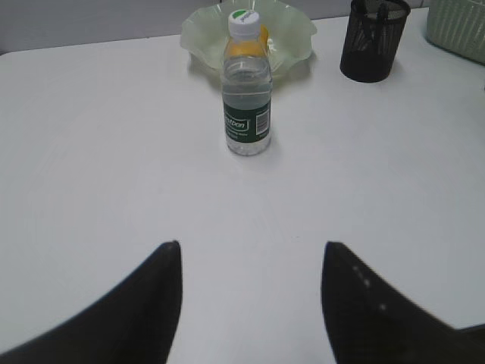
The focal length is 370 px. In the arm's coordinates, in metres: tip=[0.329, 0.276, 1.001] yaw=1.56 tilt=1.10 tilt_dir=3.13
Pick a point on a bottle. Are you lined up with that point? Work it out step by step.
Bottle: pixel (246, 114)
Where the gripper would land if lowered vertically: below the image
Gap right in the image ~ 0.001 m
Gap up in the image ~ 0.271 m
Image right, in the arm's axes = (cos(yaw), sin(yaw)) = (cos(1.56), sin(1.56)) = (0.011, 1.000)
Image up, in the arm's axes = (-sin(yaw), cos(yaw)) = (-1.000, 0.011)
Move = gap right * image right + gap up * image up = 0.001 * (0.011, 1.000) + 0.271 * (-1.000, 0.011) = (-0.271, 0.004) m
Target = tip + move = (0.329, 0.276) + (-0.271, 0.004) = (0.058, 0.280) m
Length of the move = sqrt((-0.271)**2 + 0.004**2) = 0.271 m
Lined up (within 0.02 m)? 0.271 >= 0.02, so no
